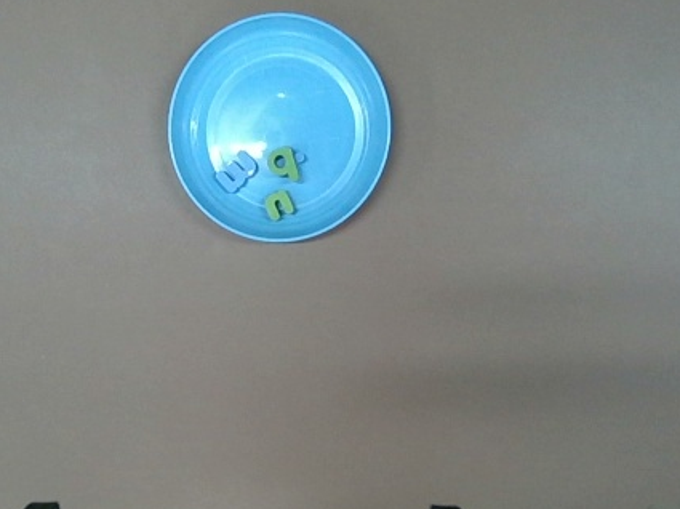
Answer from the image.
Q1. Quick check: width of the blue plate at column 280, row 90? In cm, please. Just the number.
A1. 19.7

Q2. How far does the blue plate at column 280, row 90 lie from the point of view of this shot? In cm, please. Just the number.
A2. 56.5

